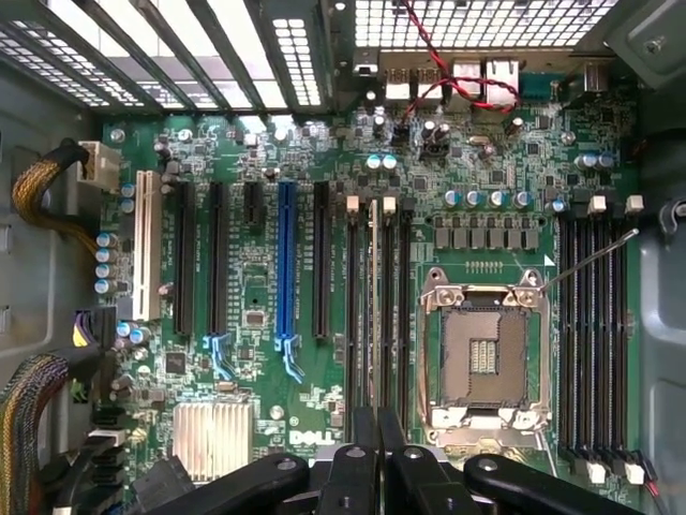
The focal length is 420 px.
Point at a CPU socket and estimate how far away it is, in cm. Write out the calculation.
Location: (482, 401)
Opposite edges: (483, 440), (485, 286)
Size in the image = sqrt((485 - 483)^2 + (440 - 286)^2) = 154 px
Real size: about 8.7 cm
Depth = focal length * real size / size in the image = 420 * 8.7 / 154 = 23.7 cm
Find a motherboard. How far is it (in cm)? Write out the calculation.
Location: (298, 274)
Opposite edges: (100, 295), (637, 299)
Size in the image = sqrt((637 - 100)^2 + (299 - 295)^2) = 537 px
Real size: about 31.8 cm
Depth = focal length * real size / size in the image = 420 * 31.8 / 537 = 24.9 cm
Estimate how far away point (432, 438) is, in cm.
24.2
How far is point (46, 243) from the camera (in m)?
0.222
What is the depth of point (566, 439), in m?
0.241
